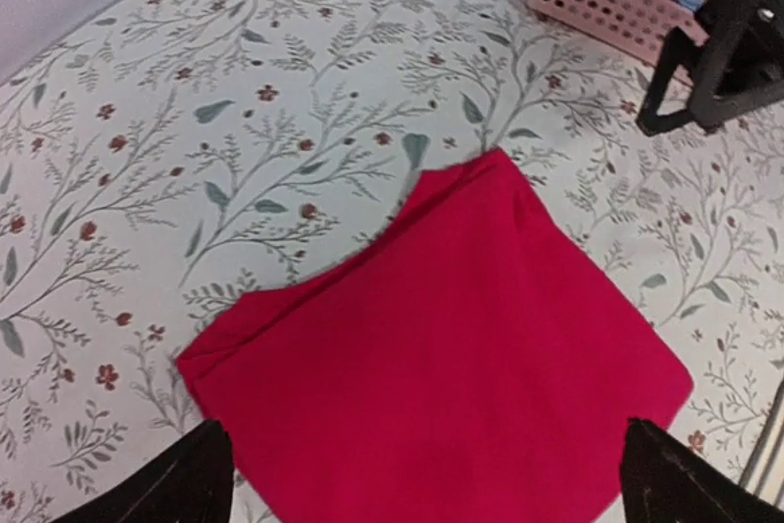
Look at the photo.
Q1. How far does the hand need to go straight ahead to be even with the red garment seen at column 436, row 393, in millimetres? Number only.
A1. 119

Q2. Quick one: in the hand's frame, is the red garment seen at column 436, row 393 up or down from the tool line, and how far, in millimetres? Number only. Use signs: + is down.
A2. 108

